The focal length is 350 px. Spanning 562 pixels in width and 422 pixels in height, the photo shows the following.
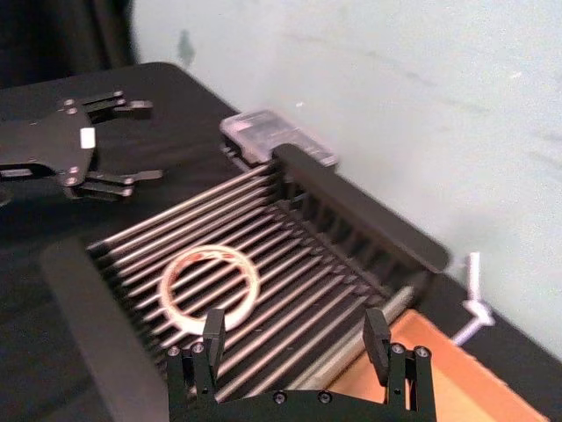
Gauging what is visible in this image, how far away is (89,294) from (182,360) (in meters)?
0.133

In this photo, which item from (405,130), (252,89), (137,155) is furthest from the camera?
(252,89)

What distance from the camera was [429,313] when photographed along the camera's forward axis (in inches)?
13.83

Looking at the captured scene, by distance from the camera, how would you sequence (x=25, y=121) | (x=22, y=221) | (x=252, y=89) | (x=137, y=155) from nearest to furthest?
(x=25, y=121), (x=22, y=221), (x=137, y=155), (x=252, y=89)

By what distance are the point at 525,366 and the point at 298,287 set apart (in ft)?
0.732

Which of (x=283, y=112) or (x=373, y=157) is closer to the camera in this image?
(x=373, y=157)

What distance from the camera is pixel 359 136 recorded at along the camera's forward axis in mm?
426

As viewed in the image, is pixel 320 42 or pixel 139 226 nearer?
pixel 139 226

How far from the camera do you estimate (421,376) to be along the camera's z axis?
0.473ft

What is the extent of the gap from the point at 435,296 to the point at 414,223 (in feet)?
0.292

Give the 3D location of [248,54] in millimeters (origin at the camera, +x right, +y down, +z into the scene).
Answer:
(-55, -254, 542)

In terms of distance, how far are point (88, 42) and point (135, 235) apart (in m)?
0.790

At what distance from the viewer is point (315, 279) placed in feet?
1.171

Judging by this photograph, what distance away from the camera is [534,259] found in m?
0.317

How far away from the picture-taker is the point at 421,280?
0.282 meters

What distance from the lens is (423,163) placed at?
14.51 inches

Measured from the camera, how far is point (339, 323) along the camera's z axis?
327mm

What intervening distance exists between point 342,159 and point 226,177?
162 millimetres

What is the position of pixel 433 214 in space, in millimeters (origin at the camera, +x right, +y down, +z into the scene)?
(167, -1, 385)

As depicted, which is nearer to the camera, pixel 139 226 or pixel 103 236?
pixel 139 226

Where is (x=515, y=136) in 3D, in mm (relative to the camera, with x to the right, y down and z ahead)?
(195, -67, 288)

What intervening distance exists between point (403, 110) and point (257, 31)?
0.267 metres

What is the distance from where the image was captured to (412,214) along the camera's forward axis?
408 mm
